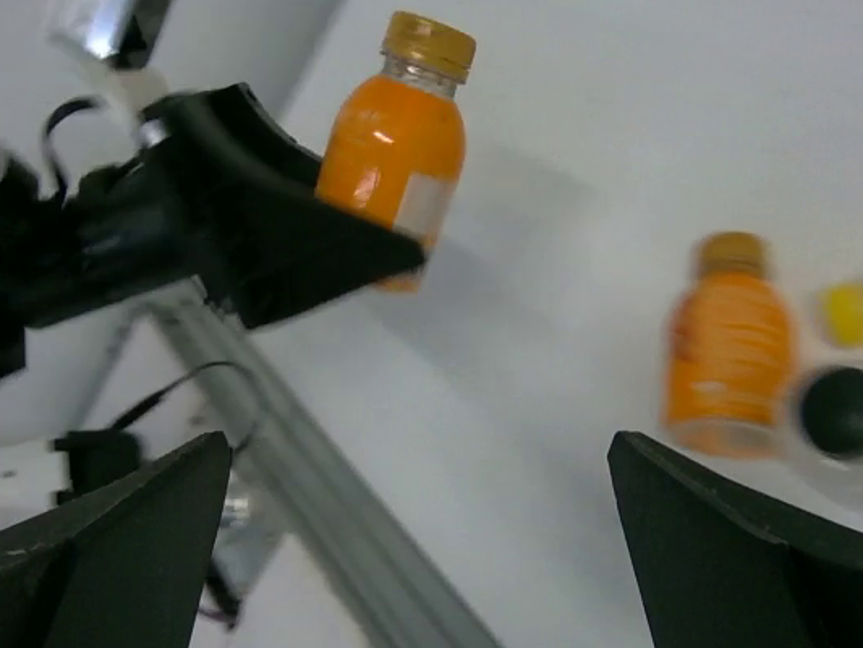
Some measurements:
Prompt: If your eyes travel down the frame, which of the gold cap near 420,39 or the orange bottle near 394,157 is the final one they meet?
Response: the orange bottle

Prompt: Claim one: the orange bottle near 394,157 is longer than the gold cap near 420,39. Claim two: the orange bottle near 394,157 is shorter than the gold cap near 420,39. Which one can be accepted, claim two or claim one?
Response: claim one

